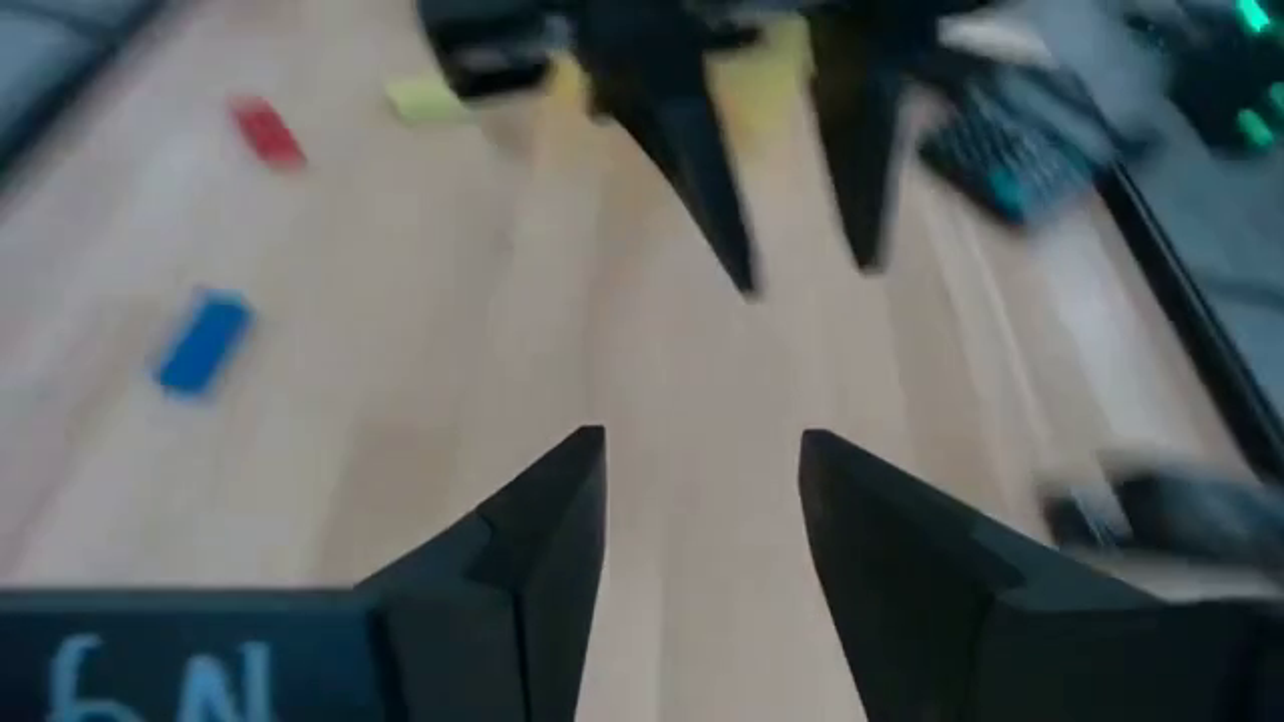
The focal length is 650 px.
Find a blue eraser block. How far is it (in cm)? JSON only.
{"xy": [211, 337], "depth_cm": 28.2}
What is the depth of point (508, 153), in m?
0.401
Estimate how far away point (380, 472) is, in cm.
26.9
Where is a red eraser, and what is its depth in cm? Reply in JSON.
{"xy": [265, 131], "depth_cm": 35.6}
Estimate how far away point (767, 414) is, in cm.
33.6
